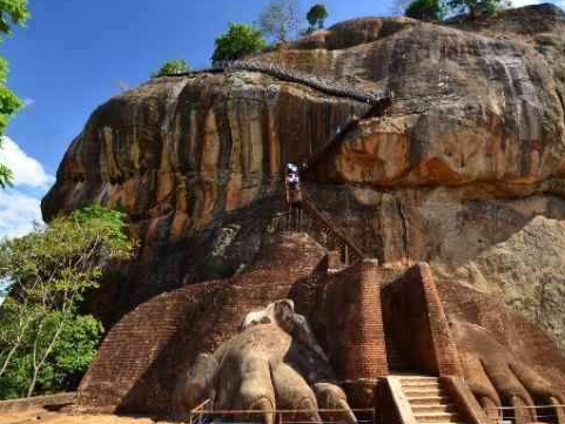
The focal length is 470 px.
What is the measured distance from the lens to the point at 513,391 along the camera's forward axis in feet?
30.0

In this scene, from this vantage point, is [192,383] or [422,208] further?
[422,208]

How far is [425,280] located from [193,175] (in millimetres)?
16390

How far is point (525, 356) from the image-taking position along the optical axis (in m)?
12.0

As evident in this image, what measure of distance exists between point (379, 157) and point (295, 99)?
526 cm

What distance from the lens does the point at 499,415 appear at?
28.8 ft

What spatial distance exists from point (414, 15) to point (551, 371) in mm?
31778

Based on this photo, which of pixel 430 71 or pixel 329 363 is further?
pixel 430 71

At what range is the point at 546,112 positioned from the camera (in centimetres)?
2144

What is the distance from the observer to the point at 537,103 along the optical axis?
21.5m

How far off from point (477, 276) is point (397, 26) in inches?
675

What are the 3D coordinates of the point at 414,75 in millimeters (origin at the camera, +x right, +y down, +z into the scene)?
(6857, -7107, 23789)

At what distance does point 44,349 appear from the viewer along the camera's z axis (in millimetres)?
16193

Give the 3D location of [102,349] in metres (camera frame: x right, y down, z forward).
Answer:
(-4.87, 3.73, 13.19)

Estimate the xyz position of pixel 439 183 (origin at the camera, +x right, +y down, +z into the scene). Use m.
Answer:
(7.58, -1.36, 22.01)

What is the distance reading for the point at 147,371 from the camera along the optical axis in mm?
12404

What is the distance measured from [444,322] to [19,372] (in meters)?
13.2

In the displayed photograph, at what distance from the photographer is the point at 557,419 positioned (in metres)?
8.74

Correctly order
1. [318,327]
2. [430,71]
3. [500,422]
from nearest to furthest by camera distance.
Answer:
[500,422] → [318,327] → [430,71]

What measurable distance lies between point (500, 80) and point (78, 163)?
23.0 meters

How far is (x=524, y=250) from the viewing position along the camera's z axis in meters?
20.9

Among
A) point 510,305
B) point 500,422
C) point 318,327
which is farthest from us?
point 510,305

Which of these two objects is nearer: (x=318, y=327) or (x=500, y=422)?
(x=500, y=422)
